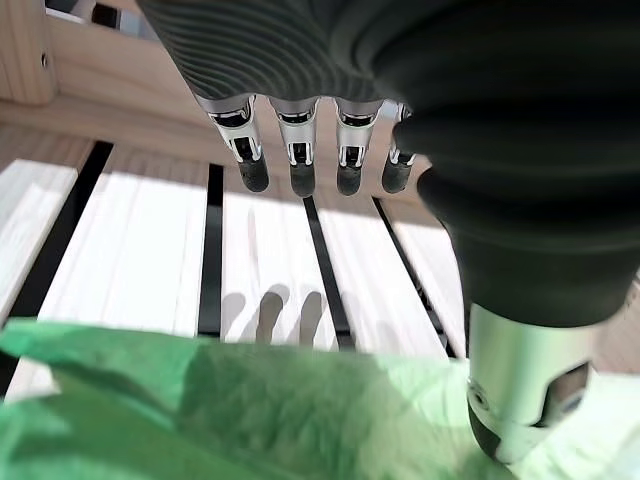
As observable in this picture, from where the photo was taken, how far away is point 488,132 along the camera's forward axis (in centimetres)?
5.2

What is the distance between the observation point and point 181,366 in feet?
0.457

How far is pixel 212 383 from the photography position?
13.9 centimetres

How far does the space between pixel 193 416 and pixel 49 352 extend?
0.209ft

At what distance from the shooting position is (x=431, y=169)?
68 mm

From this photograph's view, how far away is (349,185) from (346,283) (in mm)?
90

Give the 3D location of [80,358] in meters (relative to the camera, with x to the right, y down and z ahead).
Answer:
(-0.102, 0.041, 0.130)

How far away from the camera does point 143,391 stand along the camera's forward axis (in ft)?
0.427

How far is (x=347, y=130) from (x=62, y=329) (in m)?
0.160

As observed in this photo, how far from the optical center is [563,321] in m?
0.071

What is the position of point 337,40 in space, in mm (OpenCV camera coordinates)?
(2, -42, 61)

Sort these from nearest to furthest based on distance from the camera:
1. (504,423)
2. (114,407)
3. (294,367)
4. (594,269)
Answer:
(594,269) → (504,423) → (114,407) → (294,367)

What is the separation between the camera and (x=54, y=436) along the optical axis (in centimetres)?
11.3

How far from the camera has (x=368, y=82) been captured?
0.261 ft

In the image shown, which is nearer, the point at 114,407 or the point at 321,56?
the point at 321,56

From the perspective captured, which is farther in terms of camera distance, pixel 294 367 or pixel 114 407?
pixel 294 367

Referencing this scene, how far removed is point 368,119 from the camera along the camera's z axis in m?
0.143

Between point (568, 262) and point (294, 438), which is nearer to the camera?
point (568, 262)

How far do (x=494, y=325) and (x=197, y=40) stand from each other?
100mm

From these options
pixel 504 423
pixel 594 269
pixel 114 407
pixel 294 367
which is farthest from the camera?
pixel 294 367

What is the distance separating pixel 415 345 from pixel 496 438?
0.373 ft

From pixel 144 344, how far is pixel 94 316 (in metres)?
0.030

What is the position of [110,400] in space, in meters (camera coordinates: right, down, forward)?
(-0.086, 0.057, 0.125)
